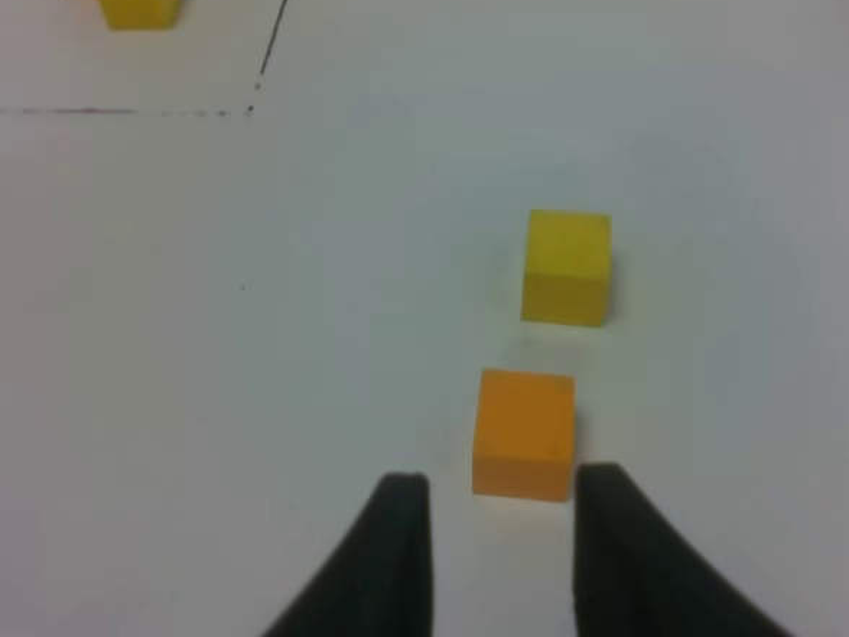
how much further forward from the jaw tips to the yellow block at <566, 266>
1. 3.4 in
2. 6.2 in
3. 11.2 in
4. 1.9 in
3. 11.2 in
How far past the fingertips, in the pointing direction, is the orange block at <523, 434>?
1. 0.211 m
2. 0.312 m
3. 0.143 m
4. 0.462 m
1. 0.211 m
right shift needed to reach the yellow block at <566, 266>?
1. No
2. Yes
2. Yes
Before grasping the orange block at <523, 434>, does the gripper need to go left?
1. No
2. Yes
1. No
